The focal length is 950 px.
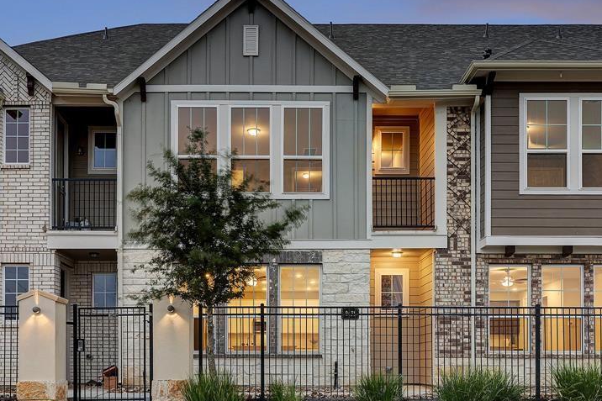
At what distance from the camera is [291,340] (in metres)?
18.5

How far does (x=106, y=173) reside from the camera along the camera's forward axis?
20.4 m

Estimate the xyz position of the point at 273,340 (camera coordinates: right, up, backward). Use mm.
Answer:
(-527, -2708, -18344)

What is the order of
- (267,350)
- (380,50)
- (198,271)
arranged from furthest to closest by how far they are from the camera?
(380,50)
(267,350)
(198,271)

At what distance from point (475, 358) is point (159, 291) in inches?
270

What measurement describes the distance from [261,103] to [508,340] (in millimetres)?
6730

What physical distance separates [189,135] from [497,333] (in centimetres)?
714

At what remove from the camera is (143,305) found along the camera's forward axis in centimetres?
1561

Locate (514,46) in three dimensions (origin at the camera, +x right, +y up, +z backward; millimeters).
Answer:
(4818, 3479, -21683)

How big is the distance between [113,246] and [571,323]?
935cm

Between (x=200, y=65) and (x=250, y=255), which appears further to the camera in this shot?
(x=200, y=65)

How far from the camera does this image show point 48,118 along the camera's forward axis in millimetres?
18933

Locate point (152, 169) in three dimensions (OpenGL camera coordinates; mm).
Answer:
(-2339, 490, -14976)

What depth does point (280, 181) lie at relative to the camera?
1855cm

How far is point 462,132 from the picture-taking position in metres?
19.3

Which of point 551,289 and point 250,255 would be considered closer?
point 250,255

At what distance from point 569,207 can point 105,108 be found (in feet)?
31.5

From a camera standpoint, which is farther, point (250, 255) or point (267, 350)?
point (267, 350)

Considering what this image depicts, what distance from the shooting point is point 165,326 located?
15214 mm

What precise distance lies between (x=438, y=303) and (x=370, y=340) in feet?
5.06

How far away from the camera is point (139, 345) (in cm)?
1807

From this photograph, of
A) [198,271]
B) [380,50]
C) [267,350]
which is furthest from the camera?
[380,50]

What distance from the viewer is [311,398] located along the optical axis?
1534cm
